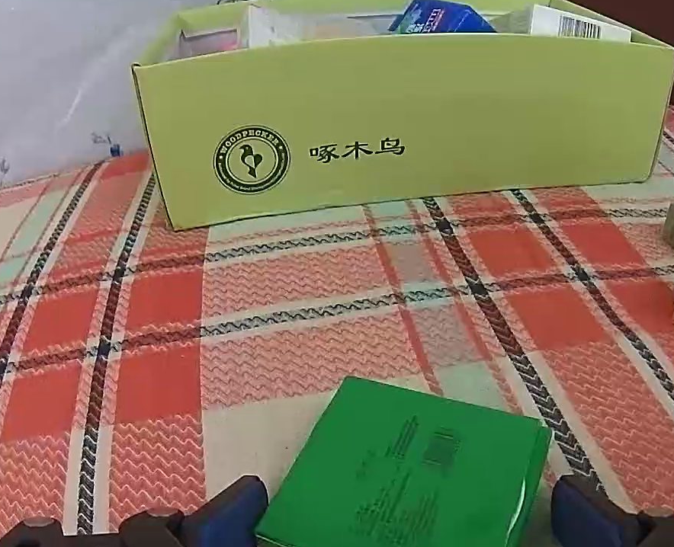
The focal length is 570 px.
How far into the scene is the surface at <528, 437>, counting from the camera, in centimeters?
About 13.3 cm
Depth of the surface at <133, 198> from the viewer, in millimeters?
About 314 mm
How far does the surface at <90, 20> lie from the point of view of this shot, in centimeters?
About 34.3 cm
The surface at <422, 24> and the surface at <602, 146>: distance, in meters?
About 0.122 m
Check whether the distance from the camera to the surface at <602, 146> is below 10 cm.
No
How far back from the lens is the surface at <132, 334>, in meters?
About 0.219 m
